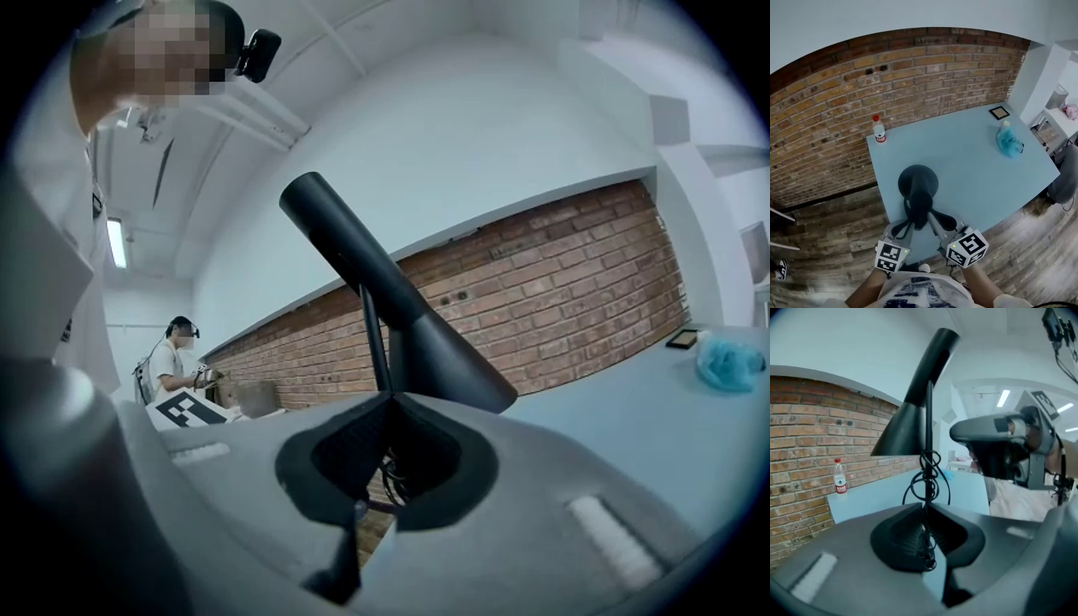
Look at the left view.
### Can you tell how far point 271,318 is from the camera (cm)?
Approx. 111.4 cm.

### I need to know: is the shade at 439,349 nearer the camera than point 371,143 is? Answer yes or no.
Yes.

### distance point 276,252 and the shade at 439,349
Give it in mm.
Approx. 1241 mm.

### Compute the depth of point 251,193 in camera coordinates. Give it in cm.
Approx. 136.6 cm.

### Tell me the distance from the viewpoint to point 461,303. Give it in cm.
Approx. 67.8 cm.

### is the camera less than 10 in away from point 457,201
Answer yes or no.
No.

